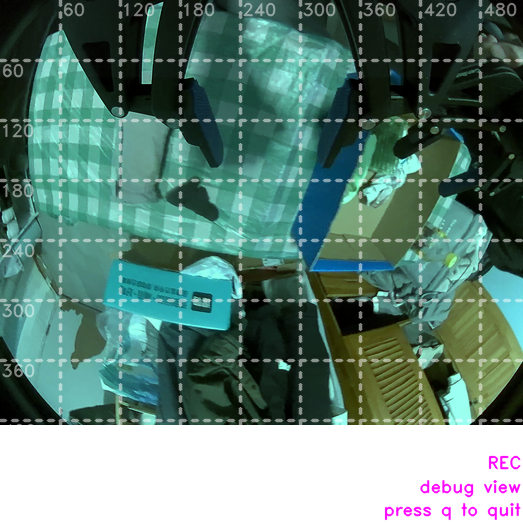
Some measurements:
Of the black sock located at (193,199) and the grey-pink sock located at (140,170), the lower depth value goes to the grey-pink sock.
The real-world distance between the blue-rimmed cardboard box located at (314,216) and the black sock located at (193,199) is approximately 190 millimetres.
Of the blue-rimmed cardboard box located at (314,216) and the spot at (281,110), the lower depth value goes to the spot at (281,110).
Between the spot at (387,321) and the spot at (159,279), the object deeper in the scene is the spot at (387,321).
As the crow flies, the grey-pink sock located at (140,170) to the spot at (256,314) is 497 millimetres.
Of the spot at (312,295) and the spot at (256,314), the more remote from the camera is the spot at (312,295).
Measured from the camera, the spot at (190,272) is 476 millimetres away.
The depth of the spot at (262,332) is 498 millimetres.
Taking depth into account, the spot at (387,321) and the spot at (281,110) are 1147 millimetres apart.
